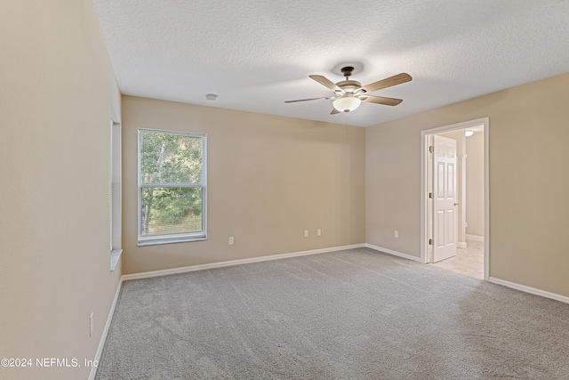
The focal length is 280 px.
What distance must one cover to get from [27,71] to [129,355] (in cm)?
204

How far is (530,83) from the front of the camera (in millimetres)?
3346

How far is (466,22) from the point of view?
2117 millimetres

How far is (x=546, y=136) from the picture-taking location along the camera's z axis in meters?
3.23

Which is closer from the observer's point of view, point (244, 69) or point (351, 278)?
point (244, 69)

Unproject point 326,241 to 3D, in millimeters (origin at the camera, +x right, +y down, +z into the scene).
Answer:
(826, 1008, 5406)

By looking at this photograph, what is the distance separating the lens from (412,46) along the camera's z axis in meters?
2.48

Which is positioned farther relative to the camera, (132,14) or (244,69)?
(244,69)

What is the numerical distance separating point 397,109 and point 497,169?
1.66 m

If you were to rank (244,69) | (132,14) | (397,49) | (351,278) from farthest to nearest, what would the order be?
1. (351,278)
2. (244,69)
3. (397,49)
4. (132,14)

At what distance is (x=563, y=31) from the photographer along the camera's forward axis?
2223mm

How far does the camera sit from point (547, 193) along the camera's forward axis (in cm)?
321

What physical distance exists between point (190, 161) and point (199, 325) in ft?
8.17

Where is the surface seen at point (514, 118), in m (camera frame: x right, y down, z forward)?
(2.91, -0.90, 3.50)

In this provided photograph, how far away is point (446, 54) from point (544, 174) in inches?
77.1

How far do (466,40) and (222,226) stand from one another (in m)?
3.75

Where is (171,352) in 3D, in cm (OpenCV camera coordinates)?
(-87, 126, 213)

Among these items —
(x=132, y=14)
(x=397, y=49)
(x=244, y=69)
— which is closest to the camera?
(x=132, y=14)

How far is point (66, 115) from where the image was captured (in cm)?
138

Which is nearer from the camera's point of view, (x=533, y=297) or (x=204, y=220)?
(x=533, y=297)

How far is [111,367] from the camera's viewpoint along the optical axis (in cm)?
197

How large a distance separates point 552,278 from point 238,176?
424 cm

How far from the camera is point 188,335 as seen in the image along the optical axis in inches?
93.2
